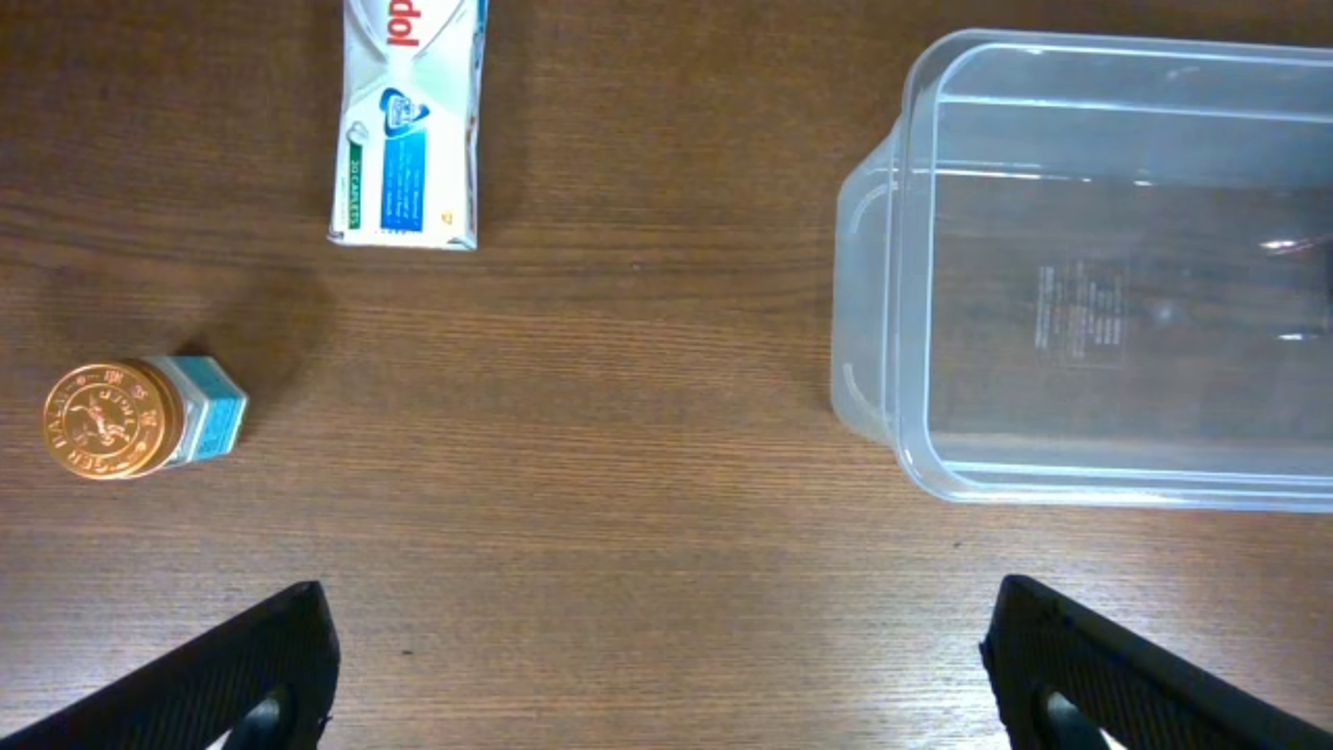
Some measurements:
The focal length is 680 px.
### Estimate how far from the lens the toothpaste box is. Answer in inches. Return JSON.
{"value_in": 9.5}

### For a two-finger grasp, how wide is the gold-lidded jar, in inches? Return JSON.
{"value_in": 1.4}

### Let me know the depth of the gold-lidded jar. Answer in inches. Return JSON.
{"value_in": 8.5}

